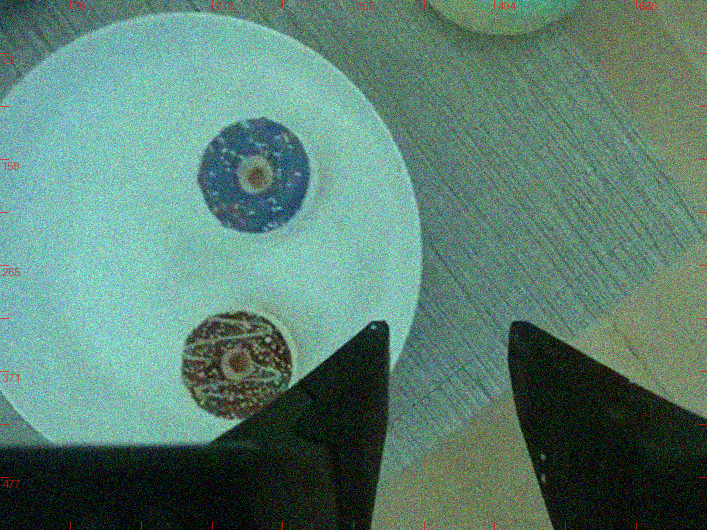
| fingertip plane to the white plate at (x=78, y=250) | 102 mm |
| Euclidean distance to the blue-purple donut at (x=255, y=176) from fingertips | 125 mm |
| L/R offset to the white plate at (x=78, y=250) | left by 159 mm |
